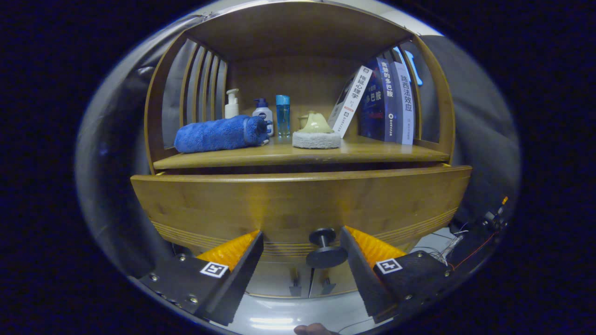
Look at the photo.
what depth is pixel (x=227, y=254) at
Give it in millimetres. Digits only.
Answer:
88
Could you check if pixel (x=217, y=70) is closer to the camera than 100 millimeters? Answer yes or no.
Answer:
No.
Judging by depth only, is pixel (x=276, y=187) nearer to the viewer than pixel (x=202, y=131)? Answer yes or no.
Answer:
Yes.
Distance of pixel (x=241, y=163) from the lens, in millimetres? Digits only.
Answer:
172
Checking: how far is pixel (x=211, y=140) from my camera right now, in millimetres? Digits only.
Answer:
212
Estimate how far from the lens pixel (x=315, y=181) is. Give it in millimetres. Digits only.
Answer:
127
